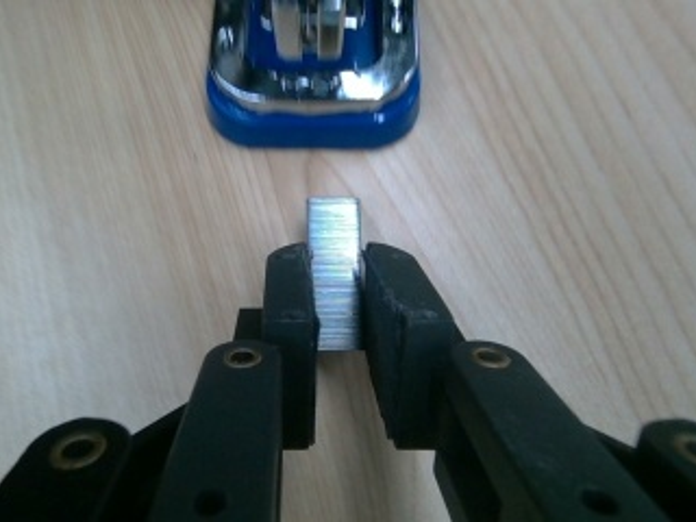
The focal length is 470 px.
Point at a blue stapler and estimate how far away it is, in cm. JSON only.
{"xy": [314, 59], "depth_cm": 11.7}
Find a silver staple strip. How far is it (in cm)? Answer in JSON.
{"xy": [333, 212], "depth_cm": 10.0}
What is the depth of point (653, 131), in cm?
12.7
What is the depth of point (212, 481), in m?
0.049
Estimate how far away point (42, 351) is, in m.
0.117
